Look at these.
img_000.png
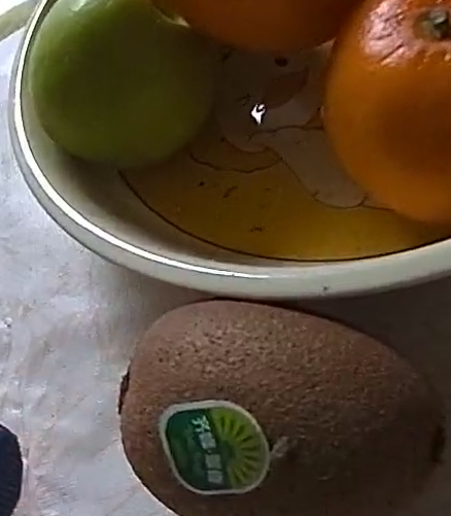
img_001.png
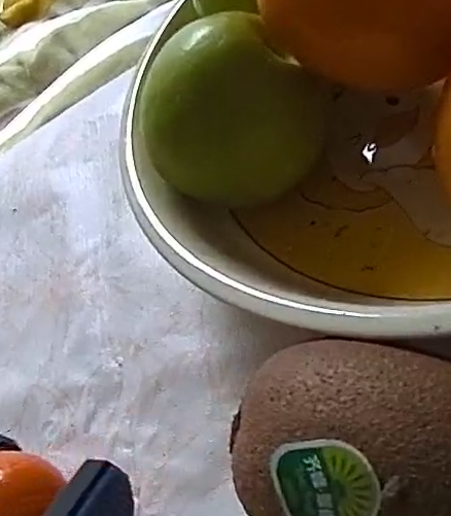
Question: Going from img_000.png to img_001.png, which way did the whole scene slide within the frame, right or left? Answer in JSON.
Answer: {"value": "right"}

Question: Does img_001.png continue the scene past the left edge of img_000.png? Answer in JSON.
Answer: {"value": "yes"}

